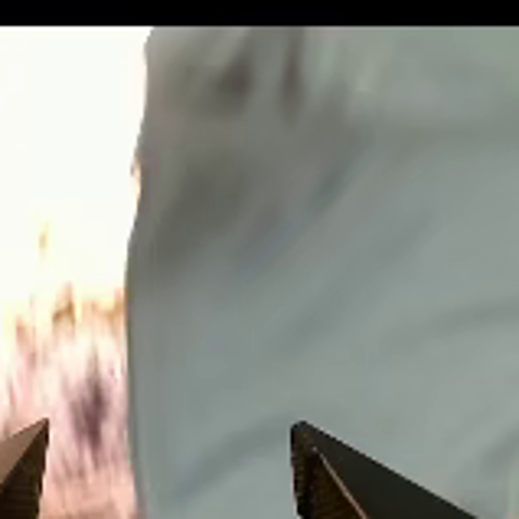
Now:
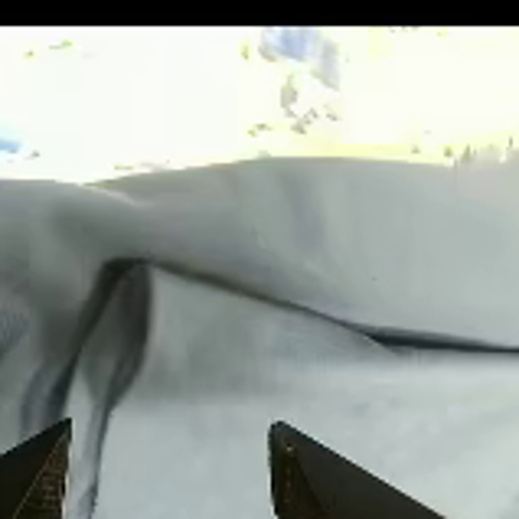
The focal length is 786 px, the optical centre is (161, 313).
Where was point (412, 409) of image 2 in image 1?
out of view
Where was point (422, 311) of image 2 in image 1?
out of view
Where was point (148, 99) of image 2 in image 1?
out of view
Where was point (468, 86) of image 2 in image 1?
out of view
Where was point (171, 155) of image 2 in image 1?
out of view
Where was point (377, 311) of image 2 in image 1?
out of view
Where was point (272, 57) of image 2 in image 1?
out of view
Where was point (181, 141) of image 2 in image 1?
out of view
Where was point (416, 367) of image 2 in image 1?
out of view
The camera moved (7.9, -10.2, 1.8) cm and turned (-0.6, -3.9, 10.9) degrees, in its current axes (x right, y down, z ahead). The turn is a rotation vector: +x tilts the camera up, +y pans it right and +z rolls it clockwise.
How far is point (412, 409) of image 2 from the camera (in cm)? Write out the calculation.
Match in image 1: out of view, so can't triangulate
Estimated depth ≈ 25.1 cm
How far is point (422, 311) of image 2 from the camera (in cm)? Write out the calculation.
Match in image 1: out of view, so can't triangulate
Estimated depth ≈ 24.8 cm
